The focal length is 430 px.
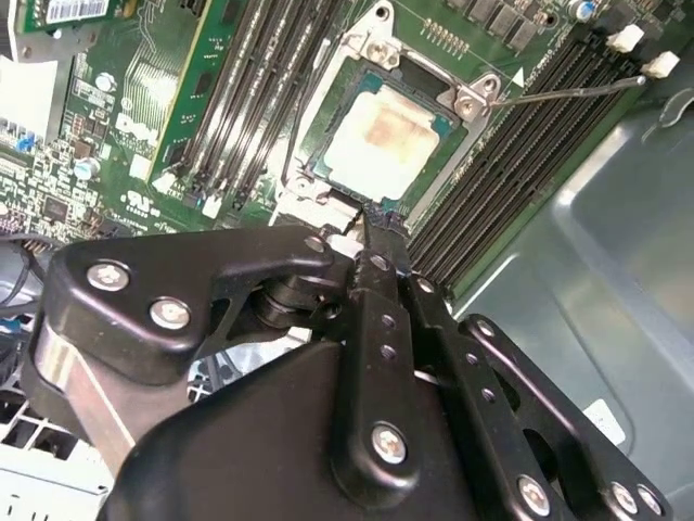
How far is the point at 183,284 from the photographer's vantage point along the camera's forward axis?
77 mm

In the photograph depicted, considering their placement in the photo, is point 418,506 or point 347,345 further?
point 347,345

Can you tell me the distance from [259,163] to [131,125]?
0.06 meters

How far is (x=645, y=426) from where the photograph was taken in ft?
0.44

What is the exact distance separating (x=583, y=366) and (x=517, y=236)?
0.09m

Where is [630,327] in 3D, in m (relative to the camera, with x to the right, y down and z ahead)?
(0.102, 0.025, 0.153)

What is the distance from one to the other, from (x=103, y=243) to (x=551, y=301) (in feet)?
0.59

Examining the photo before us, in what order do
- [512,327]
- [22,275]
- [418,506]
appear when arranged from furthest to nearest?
[22,275], [512,327], [418,506]

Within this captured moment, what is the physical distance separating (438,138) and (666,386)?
0.417ft

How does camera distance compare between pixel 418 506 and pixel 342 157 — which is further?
pixel 342 157

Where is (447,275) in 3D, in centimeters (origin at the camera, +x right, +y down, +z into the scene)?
(5.8, 0.9, 24.3)

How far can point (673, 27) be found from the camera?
0.577ft

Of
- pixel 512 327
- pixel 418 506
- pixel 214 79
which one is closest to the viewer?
pixel 418 506

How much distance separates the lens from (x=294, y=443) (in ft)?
0.20

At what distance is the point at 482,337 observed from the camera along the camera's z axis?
0.11 meters

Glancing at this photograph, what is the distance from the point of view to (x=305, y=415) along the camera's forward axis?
2.67 inches

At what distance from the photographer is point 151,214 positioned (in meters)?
0.23

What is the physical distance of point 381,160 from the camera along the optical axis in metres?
0.20

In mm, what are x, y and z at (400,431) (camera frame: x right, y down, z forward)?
(8, 26, 65)

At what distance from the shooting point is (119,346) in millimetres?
64

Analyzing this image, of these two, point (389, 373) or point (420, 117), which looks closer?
point (389, 373)

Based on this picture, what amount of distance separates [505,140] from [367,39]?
7.9 cm

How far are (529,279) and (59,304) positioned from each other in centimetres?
19.9
